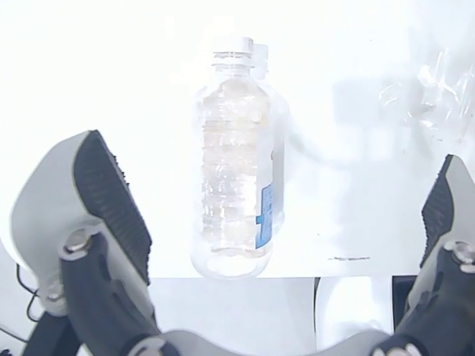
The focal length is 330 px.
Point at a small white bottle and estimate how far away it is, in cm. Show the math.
Position in the image: (233, 112)
Opposite edges: (196, 157), (271, 159)
Size in the image = sqrt((271 - 196)**2 + (159 - 157)**2) = 75 px
Real size ~ 5.1 cm
Distance from the camera = focal length * real size / size in the image = 330 * 5.1 / 75 = 22.4 cm
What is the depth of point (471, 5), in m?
0.253
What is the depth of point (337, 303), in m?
0.644
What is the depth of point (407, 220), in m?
0.290
